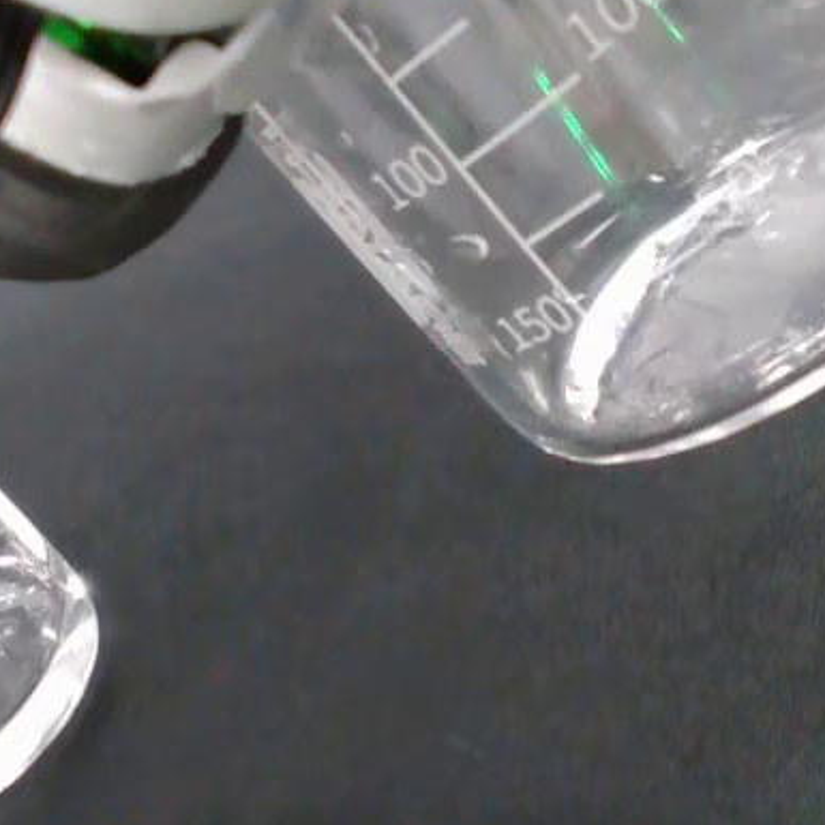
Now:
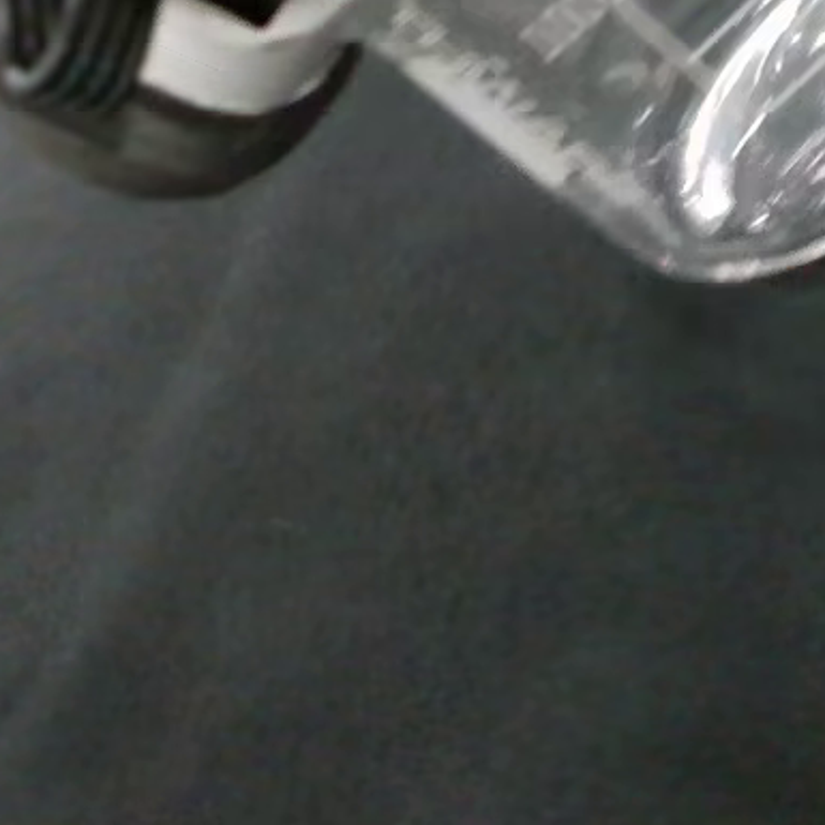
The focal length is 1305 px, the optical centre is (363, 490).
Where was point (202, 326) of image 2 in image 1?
[375, 530]
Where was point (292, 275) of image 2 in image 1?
[462, 505]
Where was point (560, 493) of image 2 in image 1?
[716, 782]
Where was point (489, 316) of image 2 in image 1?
[650, 598]
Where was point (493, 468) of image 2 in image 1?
[656, 742]
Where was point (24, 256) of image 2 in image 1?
[189, 407]
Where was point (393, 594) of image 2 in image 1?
out of view
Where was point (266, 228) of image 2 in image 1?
[436, 450]
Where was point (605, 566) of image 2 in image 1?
out of view
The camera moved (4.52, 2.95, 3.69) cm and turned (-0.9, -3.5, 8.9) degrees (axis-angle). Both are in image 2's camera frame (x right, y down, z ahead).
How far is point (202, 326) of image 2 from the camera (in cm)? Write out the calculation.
In image 1: (375, 530)
Lens distortion: small
Corrected for the turn = (375, 530) rotated by (0.9, 3.5, -8.9) degrees = (459, 501)
Shift in x = 459 − 202 = 257 px
Pixels from centre = 459 − 363 = 96 px
Depth = (focal length × move right − pixels from centre × move ahead) ÷ shift = (1305 × 4.52 − 96 × 3.69) ÷ 257 = (5898.6 − 354.24) ÷ 257 = 5544.36 ÷ 257 = 21.6 cm
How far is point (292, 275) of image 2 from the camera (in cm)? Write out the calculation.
In image 1: (462, 505)
Lens distortion: small
Corrected for the turn = (462, 505) rotated by (0.9, 3.5, -8.9) degrees = (542, 463)
Shift in x = 542 − 292 = 250 px
Pixels from centre = 542 − 363 = 179 px
Depth = (focal length × move right − pixels from centre × move ahead) ÷ shift = (1305 × 4.52 − 179 × 3.69) ÷ 250 = (5898.6 − 660.51) ÷ 250 = 5238.09 ÷ 250 = 21.0 cm
